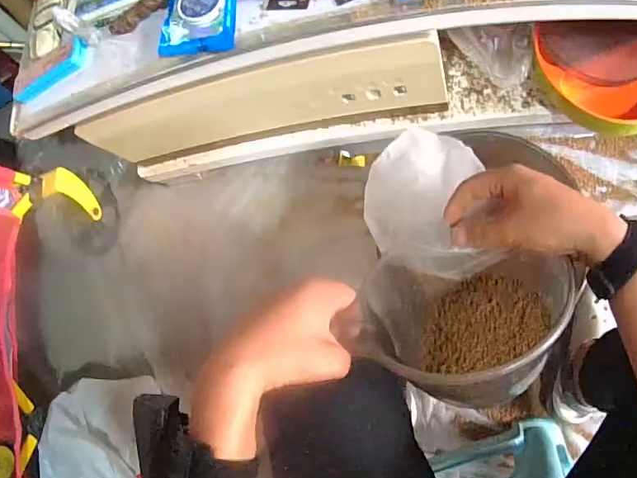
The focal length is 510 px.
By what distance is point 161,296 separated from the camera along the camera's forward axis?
102.3 cm

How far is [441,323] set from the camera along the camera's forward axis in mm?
434

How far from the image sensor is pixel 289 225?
3.177ft

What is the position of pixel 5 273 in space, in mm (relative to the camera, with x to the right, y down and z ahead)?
(-548, 41, 765)

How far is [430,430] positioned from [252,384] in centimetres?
58.8

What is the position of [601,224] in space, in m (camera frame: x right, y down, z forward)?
(0.193, -0.017, 0.308)

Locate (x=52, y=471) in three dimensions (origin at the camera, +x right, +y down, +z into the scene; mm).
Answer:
(-537, 447, 830)

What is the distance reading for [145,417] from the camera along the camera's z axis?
0.335 meters

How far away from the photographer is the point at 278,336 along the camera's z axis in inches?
13.26

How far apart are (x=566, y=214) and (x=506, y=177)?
0.061m

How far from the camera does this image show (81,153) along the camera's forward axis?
3.921 feet

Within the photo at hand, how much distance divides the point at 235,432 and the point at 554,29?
2.345 feet

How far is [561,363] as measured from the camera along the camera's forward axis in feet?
2.406

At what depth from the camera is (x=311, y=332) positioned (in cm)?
34.5

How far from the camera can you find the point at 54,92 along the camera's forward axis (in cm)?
65.1
